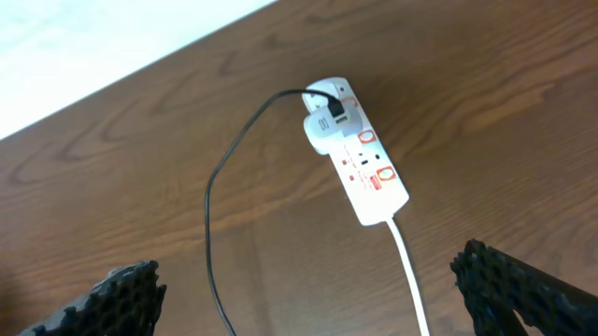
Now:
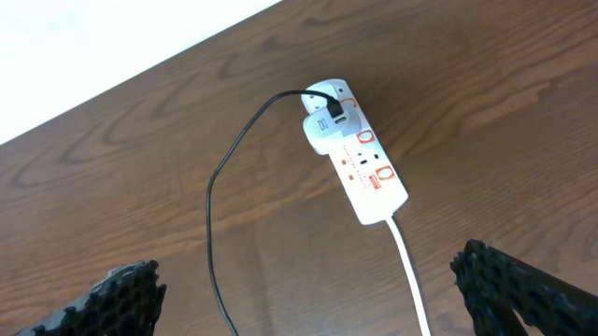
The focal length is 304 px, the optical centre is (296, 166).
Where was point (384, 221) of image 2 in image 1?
[384, 222]
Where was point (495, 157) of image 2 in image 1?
[498, 159]
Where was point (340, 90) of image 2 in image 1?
[341, 88]
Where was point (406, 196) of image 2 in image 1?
[407, 197]
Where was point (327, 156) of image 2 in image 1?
[328, 156]
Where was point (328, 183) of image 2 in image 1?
[328, 183]
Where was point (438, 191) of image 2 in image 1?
[440, 193]
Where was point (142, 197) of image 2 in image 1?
[141, 195]
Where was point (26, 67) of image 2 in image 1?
[23, 63]
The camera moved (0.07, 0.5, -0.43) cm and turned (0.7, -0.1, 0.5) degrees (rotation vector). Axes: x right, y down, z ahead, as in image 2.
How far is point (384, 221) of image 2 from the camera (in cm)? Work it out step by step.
In image 1: (384, 222)
Lens distortion: small
Corrected for the turn = (384, 222) rotated by (-0.7, 0.1, -0.5) degrees = (385, 225)
Shift in y = 225 − 221 = 4 px, too small to triangulate
Estimated depth ≈ 37.7 cm
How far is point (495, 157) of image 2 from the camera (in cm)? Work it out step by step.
In image 1: (498, 159)
Lens distortion: small
Corrected for the turn = (498, 159) rotated by (-0.7, 0.1, -0.5) degrees = (499, 161)
Shift in x = 499 − 495 = 4 px, too small to triangulate
Estimated depth ≈ 36.8 cm
